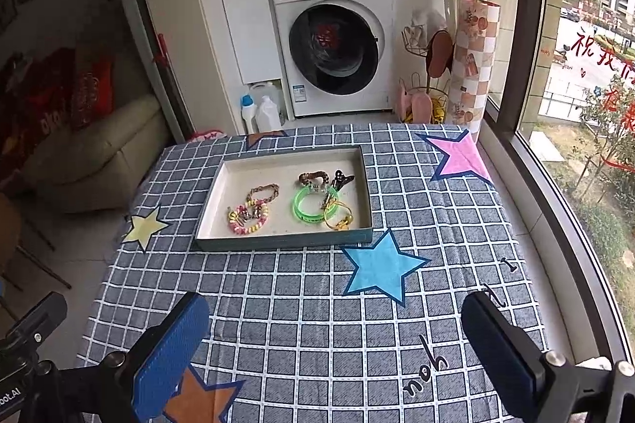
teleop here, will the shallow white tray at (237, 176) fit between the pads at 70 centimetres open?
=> Yep
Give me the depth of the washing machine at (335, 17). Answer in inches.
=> 47.0 inches
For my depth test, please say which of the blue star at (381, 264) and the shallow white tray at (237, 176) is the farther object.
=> The shallow white tray
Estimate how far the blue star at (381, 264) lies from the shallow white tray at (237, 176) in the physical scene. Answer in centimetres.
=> 34.9 centimetres
